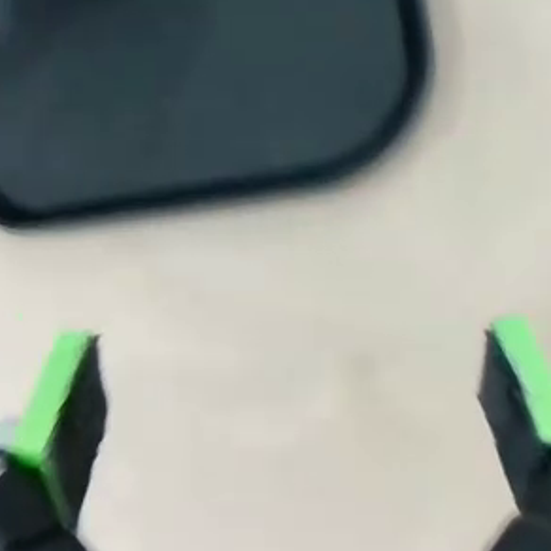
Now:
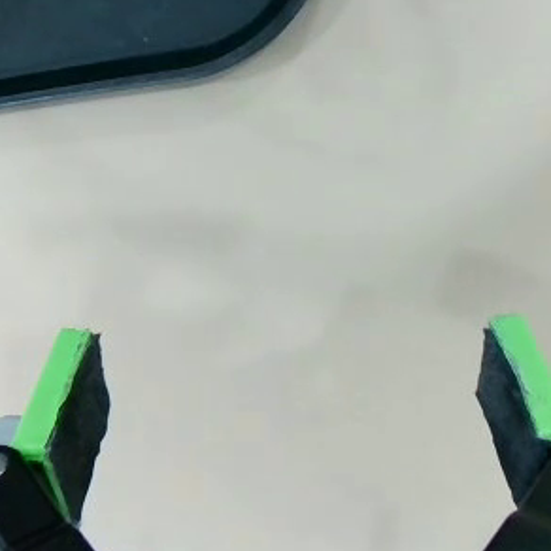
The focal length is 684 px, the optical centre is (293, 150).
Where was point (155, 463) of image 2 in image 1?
[269, 544]
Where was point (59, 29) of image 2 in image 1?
[194, 151]
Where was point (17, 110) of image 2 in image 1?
[153, 222]
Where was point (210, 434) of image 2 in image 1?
[324, 515]
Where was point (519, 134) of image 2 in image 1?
out of view
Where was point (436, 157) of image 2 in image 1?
[530, 252]
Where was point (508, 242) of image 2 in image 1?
out of view
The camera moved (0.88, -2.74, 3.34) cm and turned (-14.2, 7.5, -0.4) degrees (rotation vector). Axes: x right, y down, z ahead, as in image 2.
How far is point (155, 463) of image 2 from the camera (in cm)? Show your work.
Same point in image 1: (269, 544)
Lens distortion: too large to triangulate
Depth by eye ≈ 25.5 cm
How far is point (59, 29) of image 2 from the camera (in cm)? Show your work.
Same point in image 1: (194, 151)
Lens distortion: too large to triangulate
Depth by eye ≈ 26.7 cm
